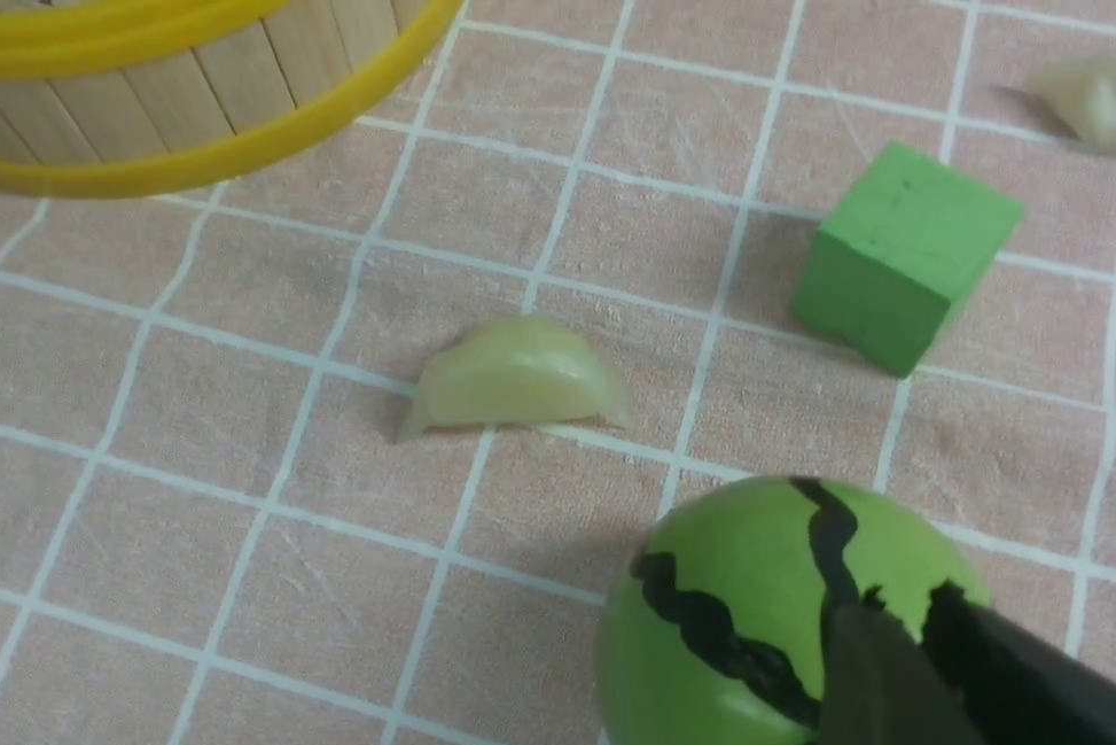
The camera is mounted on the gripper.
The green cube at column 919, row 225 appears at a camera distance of 24.0cm.
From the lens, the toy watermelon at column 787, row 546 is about 18.1cm away.
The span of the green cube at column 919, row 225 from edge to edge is 3.6cm.
